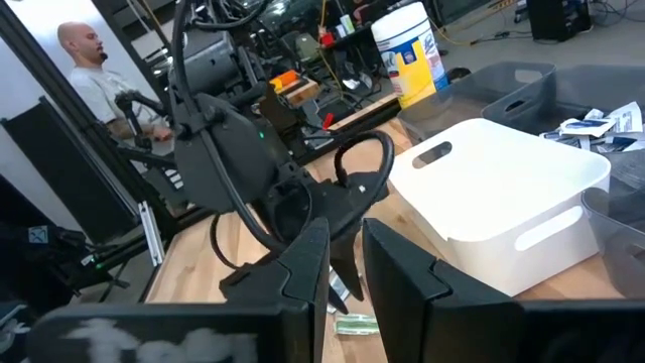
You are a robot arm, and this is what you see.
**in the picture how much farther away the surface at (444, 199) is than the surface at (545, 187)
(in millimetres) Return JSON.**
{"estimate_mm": 86}

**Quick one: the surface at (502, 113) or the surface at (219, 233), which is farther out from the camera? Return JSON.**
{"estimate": "surface at (219, 233)"}

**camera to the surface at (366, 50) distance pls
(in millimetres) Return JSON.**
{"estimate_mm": 3771}

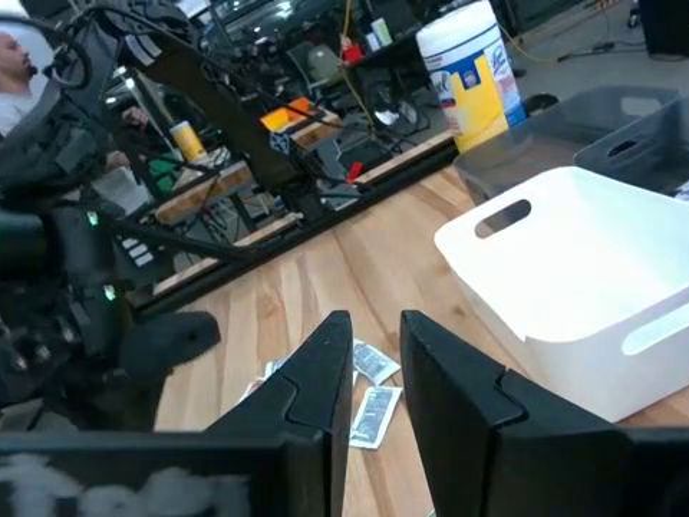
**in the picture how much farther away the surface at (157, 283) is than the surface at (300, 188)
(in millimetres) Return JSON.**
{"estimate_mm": 122}

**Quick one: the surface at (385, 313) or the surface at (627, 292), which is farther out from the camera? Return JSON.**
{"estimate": "surface at (385, 313)"}

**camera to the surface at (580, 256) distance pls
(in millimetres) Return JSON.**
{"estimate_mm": 412}

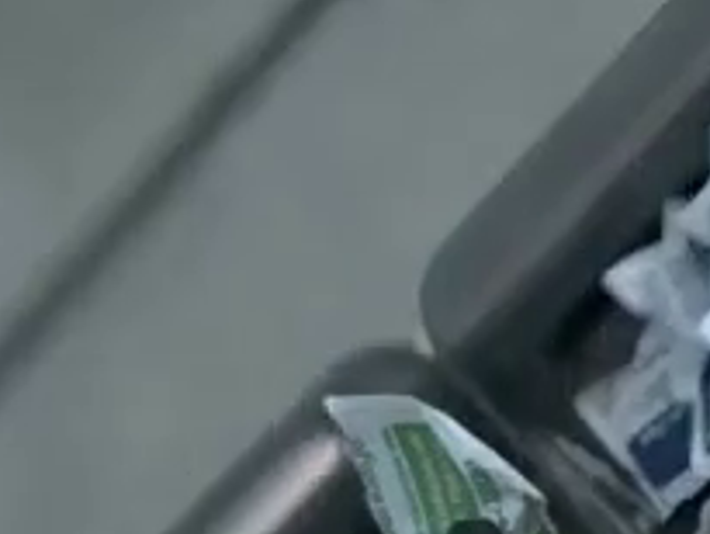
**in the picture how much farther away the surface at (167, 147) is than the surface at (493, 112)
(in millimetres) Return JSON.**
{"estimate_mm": 280}

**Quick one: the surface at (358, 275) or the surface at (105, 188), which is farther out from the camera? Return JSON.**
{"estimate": "surface at (105, 188)"}

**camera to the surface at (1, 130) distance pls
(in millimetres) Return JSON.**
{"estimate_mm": 1987}

